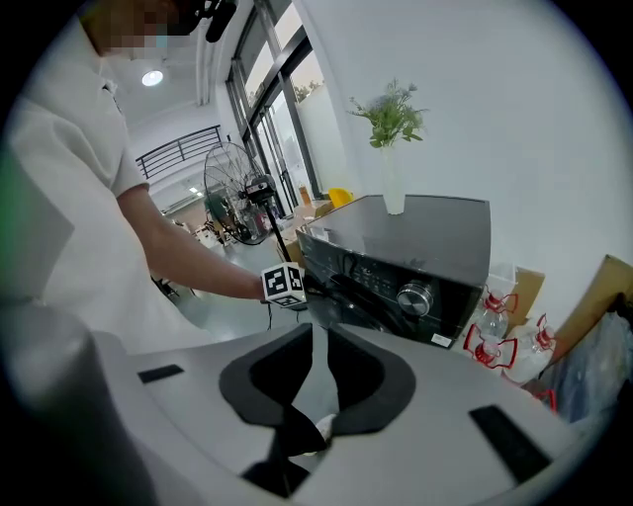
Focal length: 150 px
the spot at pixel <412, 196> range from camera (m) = 0.57
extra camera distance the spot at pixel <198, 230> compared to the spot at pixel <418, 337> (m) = 3.75
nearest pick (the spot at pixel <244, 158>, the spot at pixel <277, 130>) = spot at pixel <277, 130>
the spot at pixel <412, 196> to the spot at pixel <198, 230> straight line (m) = 5.55
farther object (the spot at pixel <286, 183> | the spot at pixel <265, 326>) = spot at pixel <286, 183>
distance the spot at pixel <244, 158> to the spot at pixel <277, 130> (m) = 1.92
